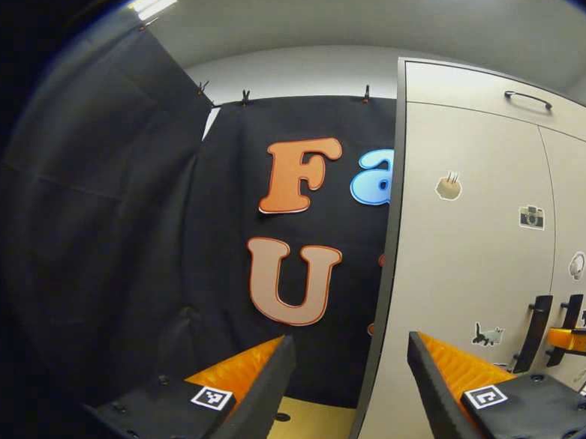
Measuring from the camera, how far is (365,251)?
709mm

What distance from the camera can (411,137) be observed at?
31.5cm

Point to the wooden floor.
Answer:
[319,422]

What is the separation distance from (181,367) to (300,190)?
850mm

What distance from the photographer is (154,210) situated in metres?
0.707

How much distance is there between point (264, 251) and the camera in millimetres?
797

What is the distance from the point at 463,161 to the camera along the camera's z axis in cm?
27.7

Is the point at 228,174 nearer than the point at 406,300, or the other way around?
the point at 406,300

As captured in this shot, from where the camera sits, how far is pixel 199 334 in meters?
0.760

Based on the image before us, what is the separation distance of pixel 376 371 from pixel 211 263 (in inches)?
27.09

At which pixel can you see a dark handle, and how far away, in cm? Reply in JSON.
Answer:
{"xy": [528, 97], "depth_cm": 23.5}

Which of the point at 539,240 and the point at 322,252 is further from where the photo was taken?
the point at 322,252

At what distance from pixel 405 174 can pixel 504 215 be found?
0.164 metres

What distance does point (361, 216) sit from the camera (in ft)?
2.407

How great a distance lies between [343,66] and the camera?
1.324 metres

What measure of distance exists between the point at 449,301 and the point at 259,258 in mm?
633

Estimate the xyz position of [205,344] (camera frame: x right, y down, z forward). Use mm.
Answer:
(-361, 518, 756)

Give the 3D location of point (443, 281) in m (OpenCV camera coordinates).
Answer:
(0.192, 0.093, 0.259)

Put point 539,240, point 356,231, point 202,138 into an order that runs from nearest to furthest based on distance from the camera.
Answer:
point 539,240
point 356,231
point 202,138
